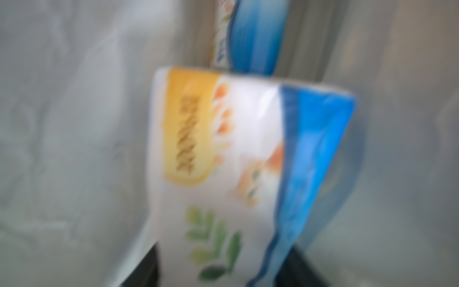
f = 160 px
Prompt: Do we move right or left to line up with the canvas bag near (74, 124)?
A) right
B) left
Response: B

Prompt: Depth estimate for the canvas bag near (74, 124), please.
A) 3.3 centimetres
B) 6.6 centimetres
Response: B

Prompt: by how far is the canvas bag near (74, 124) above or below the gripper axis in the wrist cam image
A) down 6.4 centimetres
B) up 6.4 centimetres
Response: B

